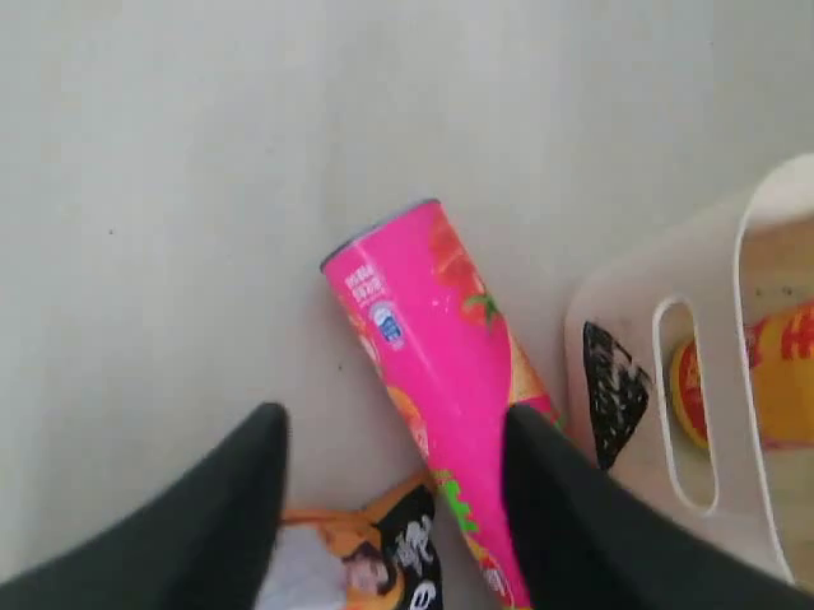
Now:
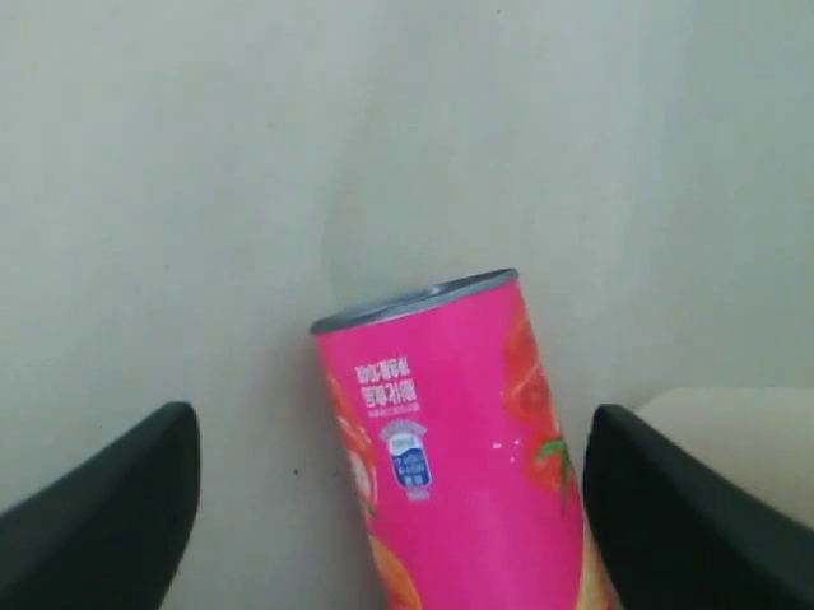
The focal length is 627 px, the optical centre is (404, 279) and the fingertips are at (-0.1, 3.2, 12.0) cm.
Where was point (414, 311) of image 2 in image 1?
[369, 233]
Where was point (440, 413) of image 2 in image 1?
[396, 291]
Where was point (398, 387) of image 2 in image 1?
[370, 283]
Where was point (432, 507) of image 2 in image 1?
[407, 349]
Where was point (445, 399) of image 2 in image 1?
[397, 281]
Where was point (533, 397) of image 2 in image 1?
[456, 271]
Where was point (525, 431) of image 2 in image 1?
[452, 291]
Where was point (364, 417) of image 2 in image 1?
[358, 309]
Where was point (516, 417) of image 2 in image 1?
[445, 283]
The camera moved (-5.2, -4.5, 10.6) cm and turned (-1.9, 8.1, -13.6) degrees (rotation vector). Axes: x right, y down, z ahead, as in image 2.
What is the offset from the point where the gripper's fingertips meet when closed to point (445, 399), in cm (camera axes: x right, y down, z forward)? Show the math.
Match in image 1: (397, 281)
Lens distortion: small
Without the rotation = (397, 281) rotated by (1.9, -8.1, 13.6) degrees = (311, 248)
Parallax in y = 248 - 399 = -151 px
Pixels from centre = 248 - 279 = -31 px
Depth = (focal length * move down - pixels from centre * move ahead) / parallax = (627 * (-4.5) - (-31) * 10.6) / (-151) = (-2821.5 - (-328.6)) / (-151) = -2492.9 / (-151) = 16.5 cm
Right of the camera = (x - centre x) * depth / focal length = (445 - 404) * 16.5 / 627 = 1.1 cm
Down from the camera = (y - centre y) * depth / focal length = (399 - 279) * 16.5 / 627 = 3.2 cm
From the fingertips = (right, down, depth) - fingertips = (1.1, 3.2, 16.5) - (-0.1, 3.2, 12.0) = (1.2, 0.0, 4.5) cm
Between the fingers? no
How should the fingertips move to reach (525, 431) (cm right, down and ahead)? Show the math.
Match in image 1: (452, 291)
Lens distortion: small
Without the rotation = (452, 291) rotated by (1.9, -8.1, 13.6) degrees = (362, 271)
Parallax in x = 362 - 525 = -163 px
Pixels from centre = 362 - 404 = -42 px
Depth = (focal length * move right - pixels from centre * move ahead) / parallax = (627 * (-5.2) - (-42) * 10.6) / (-163) = (-3260.4 - (-445.2)) / (-163) = -2815.2 / (-163) = 17.3 cm
Right of the camera = (x - centre x) * depth / focal length = (525 - 404) * 17.3 / 627 = 3.3 cm
Down from the camera = (y - centre y) * depth / focal length = (431 - 279) * 17.3 / 627 = 4.2 cm
From the fingertips = (right, down, depth) - fingertips = (3.3, 4.2, 17.3) - (-0.1, 3.2, 12.0) = (3.4, 1.0, 5.3) cm
Between the fingers? no
